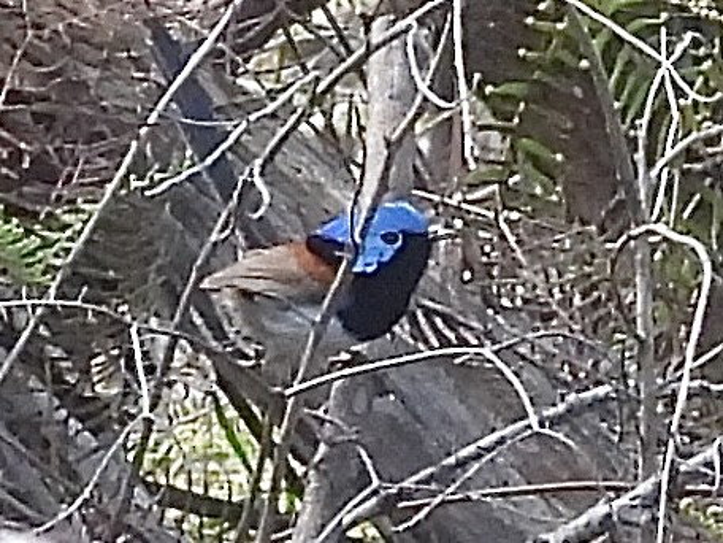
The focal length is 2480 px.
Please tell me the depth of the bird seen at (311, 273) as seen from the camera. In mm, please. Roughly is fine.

745 mm

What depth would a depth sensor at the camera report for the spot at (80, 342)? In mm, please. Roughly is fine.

745 mm

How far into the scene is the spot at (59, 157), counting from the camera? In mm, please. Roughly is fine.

724 mm

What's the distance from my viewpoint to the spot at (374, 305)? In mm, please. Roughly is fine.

706 mm

